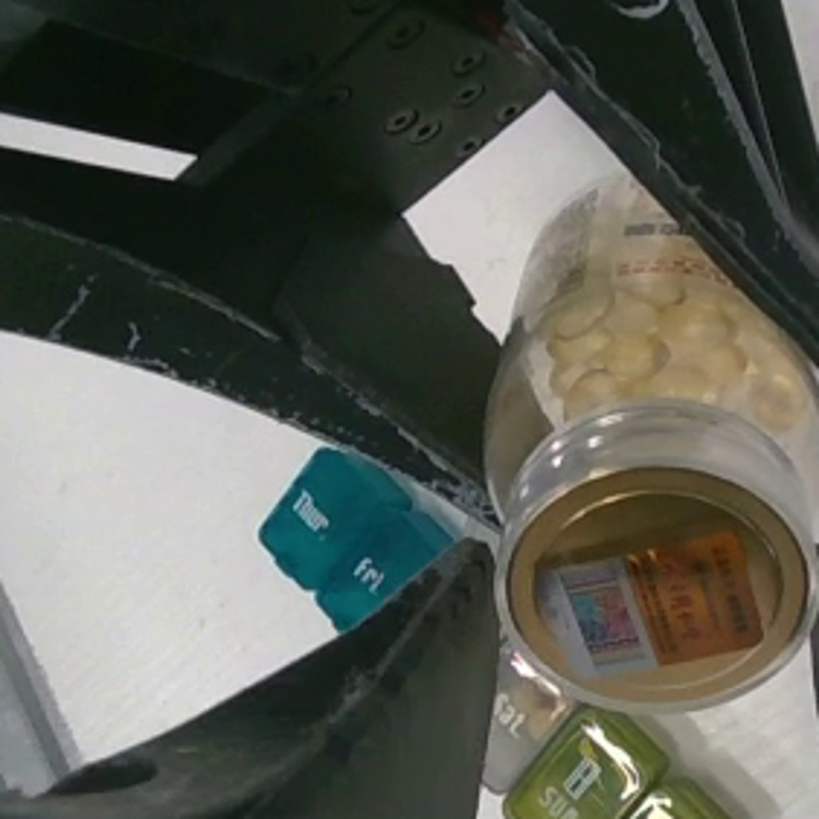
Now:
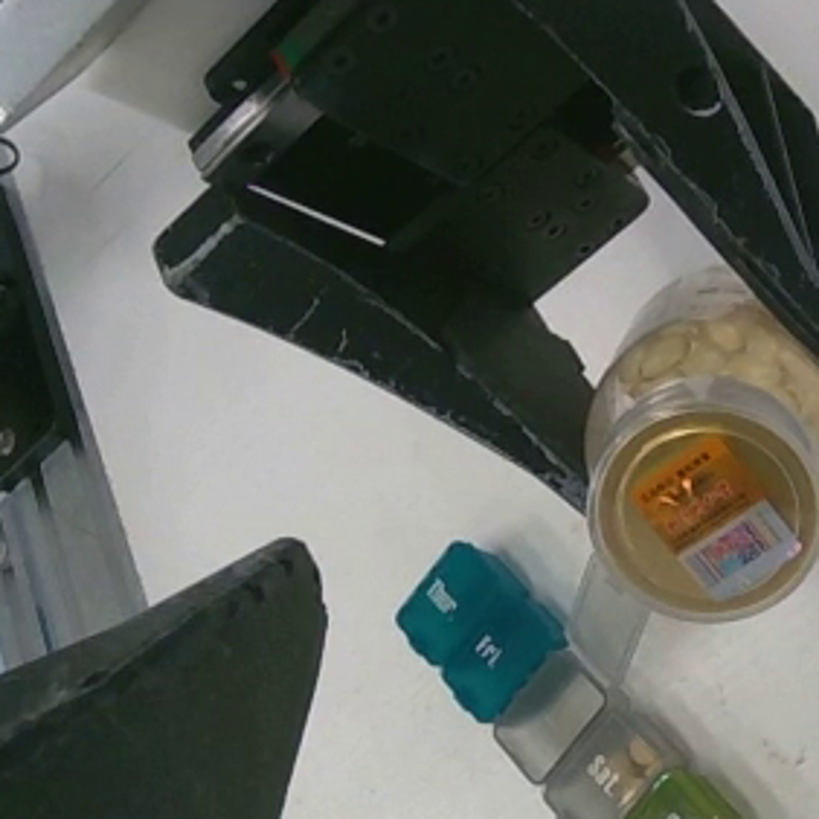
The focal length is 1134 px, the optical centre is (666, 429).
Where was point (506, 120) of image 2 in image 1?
[351, 19]
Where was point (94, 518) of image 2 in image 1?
out of view
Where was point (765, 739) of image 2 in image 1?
hidden
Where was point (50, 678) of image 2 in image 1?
on the gripper
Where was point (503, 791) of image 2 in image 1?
hidden
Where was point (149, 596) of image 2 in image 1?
out of view
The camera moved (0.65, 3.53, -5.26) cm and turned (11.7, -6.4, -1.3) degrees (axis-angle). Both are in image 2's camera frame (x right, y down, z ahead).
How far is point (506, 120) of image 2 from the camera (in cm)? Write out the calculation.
Same point in image 1: (351, 19)
Lens distortion: small
Corrected for the turn = (351, 19) rotated by (-11.7, 6.4, 1.3) degrees = (502, 267)
Parallax in y = 267 - 120 = 147 px
Pixels from centre = 267 - 429 = -162 px
Depth = (focal length * move down - pixels from centre * move ahead) / parallax = (1134 * 3.53 - (-162) * (-5.26)) / 147 = (4003.02 - 852.12) / 147 = 3150.9 / 147 = 21.4 cm
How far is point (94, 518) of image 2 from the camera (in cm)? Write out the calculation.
Same point in image 1: out of view, so can't triangulate
Depth ≈ 52.4 cm
